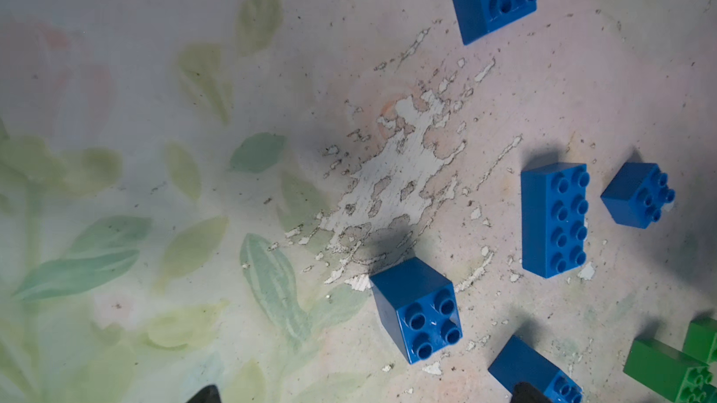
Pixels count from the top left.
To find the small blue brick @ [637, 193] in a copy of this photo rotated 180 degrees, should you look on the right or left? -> Left
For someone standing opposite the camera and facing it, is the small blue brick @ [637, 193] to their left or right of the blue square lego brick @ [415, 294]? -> Left
